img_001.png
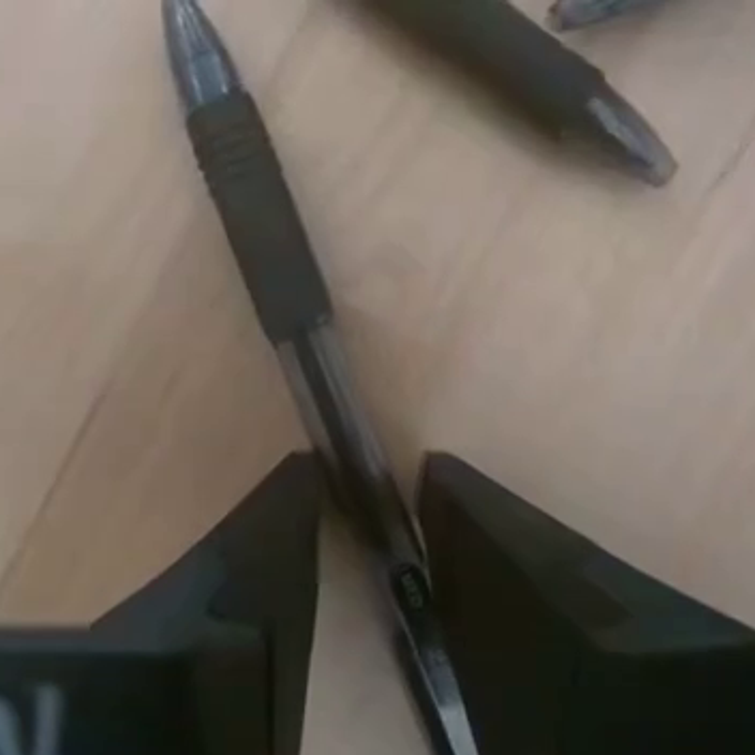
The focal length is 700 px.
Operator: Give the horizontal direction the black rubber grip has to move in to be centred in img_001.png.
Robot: right
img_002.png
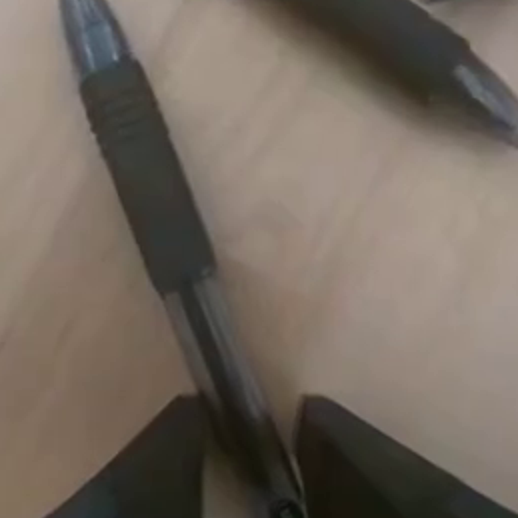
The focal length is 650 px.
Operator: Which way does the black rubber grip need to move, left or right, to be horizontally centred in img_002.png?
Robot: right
